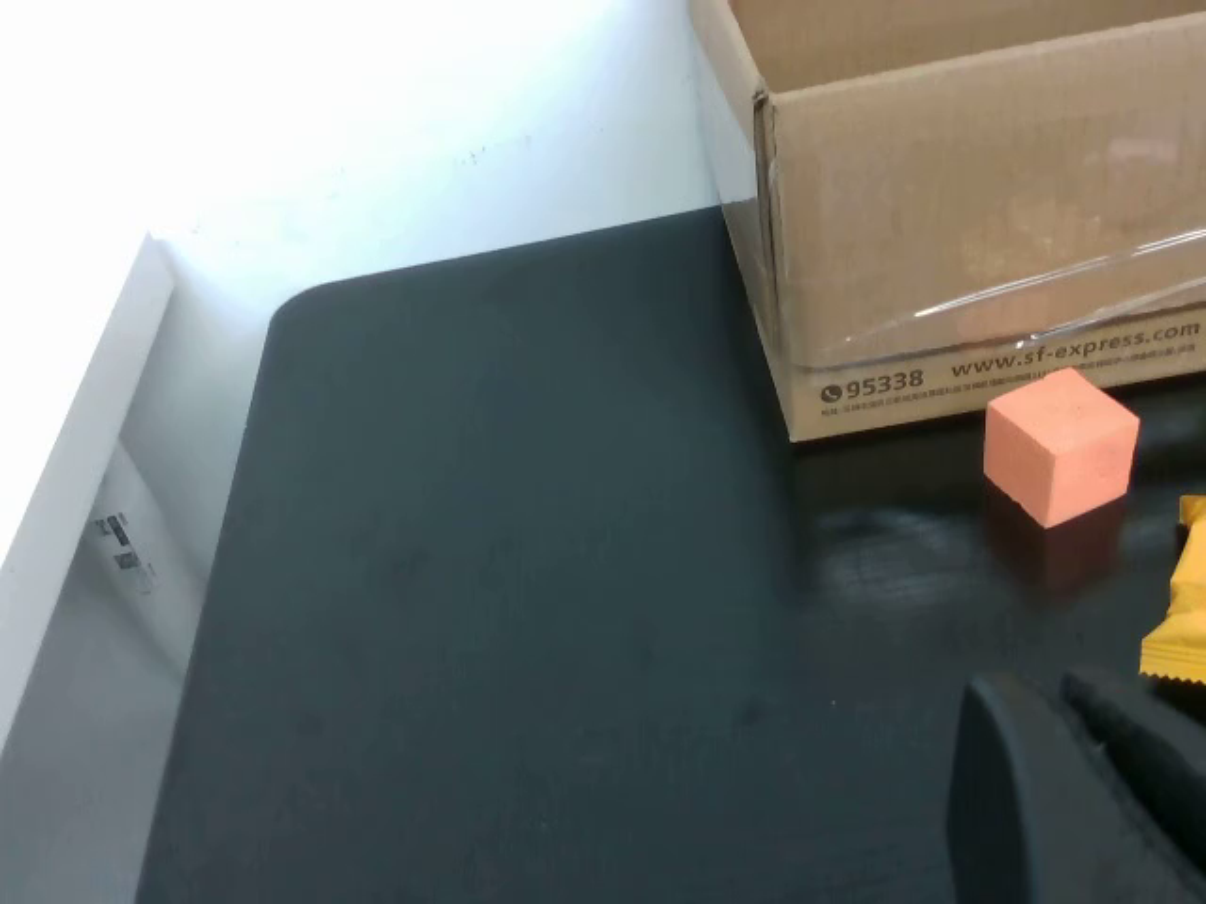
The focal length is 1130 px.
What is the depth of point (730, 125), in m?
0.457
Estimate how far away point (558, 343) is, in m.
0.562
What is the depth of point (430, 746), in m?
0.390
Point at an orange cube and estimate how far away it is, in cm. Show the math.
Pixel: (1059, 443)
Edges: (990, 478), (1131, 414)
Size in pixels = √((1131 - 990)² + (478 - 414)²) = 155 px
Physical size ≈ 5.4 cm
Distance = focal length · physical size / size in pixels = 1130 · 5.4 / 155 = 39.4 cm
